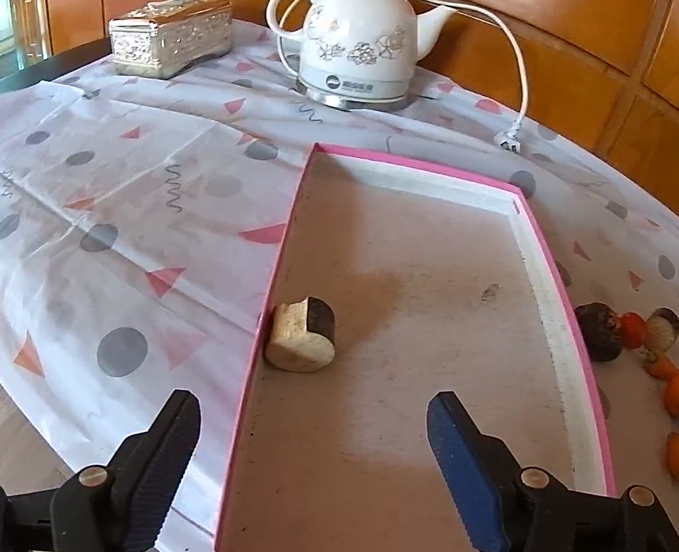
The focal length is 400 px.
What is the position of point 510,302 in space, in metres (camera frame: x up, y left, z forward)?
(-0.018, -0.121, 0.264)

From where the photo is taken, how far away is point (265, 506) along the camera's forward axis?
5.93 inches

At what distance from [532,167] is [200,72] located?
455 mm

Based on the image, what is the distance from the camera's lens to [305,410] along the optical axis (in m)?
0.187

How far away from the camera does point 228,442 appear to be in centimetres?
17.2

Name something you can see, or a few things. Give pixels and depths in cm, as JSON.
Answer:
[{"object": "white floral ceramic kettle", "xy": [357, 39], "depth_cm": 39.4}, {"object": "gold embossed tissue box", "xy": [171, 36], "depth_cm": 44.5}, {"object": "shallow pink-walled cardboard tray", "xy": [561, 317], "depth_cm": 23.5}]

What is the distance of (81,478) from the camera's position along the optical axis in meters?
0.061

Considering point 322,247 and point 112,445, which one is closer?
point 112,445

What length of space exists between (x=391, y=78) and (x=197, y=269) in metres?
0.339

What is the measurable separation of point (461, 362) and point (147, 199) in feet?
0.840

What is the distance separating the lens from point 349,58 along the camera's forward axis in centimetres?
40.8

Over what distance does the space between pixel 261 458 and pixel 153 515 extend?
4.17 inches

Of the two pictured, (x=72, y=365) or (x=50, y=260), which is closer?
(x=72, y=365)

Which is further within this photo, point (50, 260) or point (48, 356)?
point (50, 260)

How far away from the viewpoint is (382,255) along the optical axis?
27.4 centimetres

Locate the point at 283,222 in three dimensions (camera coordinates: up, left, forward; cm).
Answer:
(3.9, 4.1, 28.8)

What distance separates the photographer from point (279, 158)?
0.347 meters

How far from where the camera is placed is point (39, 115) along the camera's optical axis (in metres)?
0.379
